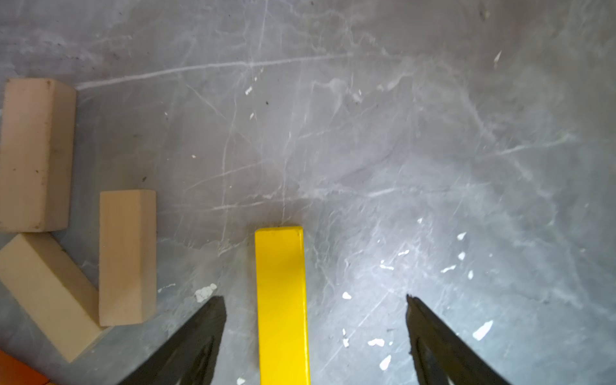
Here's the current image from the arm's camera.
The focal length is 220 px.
The spot at pixel (426,197) is at a depth of 15.2 cm.
The spot at pixel (130,118) sits 15.0 cm from the camera.
Straight-line distance, the spot at pixel (504,266) to the spot at pixel (426,197): 7.1 cm.
The camera depth at the spot at pixel (275,61) is 15.4 cm.
The spot at pixel (504,266) has a depth from the camera of 15.2 cm.
